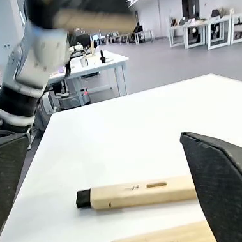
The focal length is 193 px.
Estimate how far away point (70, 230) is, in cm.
28.8
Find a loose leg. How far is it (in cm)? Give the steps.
Location: (139, 192)
Endpoints: (134, 183), (137, 205)
Apparent size = sqrt((137 - 134)**2 + (205 - 183)**2) = 22 px
Real size ~ 3.4 cm
Depth = focal length * real size / apparent size = 193 * 3.4 / 22 = 29.8 cm
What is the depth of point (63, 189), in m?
0.379
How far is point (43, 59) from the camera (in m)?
0.270
